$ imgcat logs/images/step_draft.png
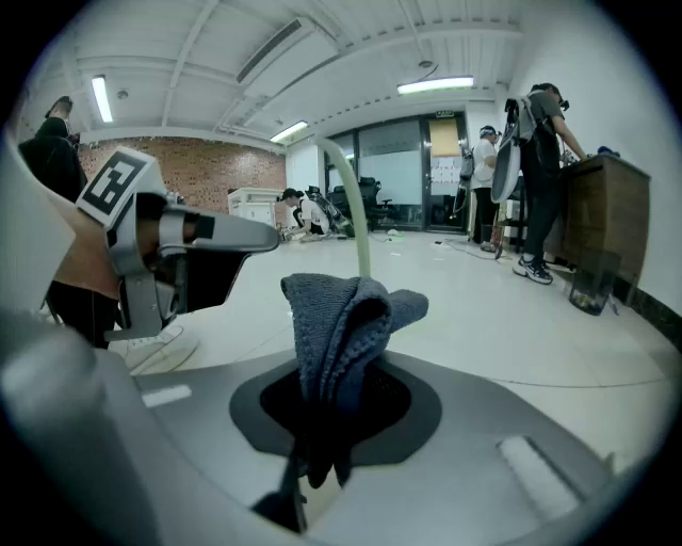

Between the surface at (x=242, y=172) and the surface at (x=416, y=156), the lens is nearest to the surface at (x=416, y=156).
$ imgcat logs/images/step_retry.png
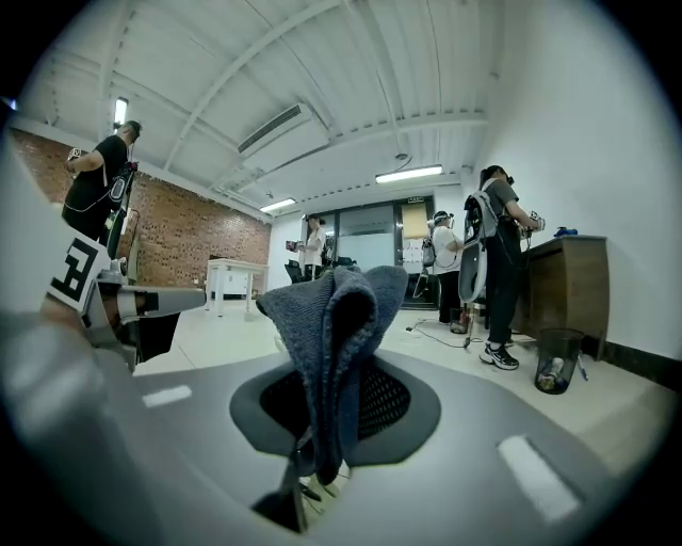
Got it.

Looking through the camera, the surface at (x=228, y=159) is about 2.44 m away.
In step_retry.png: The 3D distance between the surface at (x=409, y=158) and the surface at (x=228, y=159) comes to 3.57 m.
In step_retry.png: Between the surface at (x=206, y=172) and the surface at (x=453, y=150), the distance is 5.08 m.
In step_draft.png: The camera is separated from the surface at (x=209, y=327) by 0.37 m.
